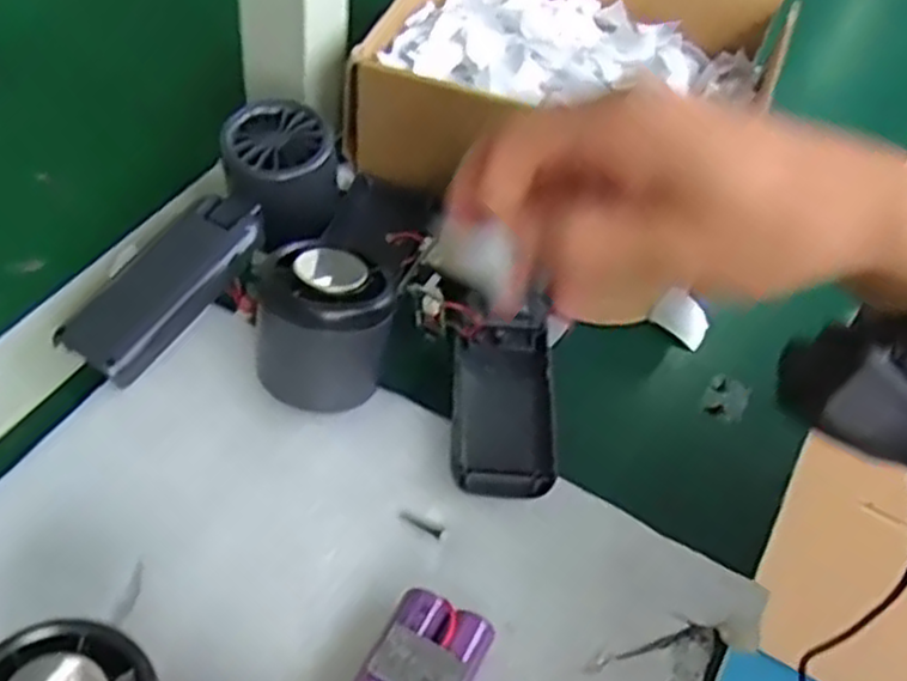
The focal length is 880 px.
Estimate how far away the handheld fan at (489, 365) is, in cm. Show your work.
Endpoints: (256, 273), (554, 419)
True size ≈ 13.8 cm
Size in the image = sqrt((554 - 256)^2 + (419 - 273)^2) = 332 px
Depth = focal length * true size / size in the image = 880 * 13.8 / 332 = 36.6 cm
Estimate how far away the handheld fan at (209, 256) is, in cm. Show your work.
Endpoints: (321, 117), (108, 378)
True size ≈ 15.5 cm
Size in the image = sqrt((321 - 108)^2 + (378 - 117)^2) = 337 px
Depth = focal length * true size / size in the image = 880 * 15.5 / 337 = 40.5 cm
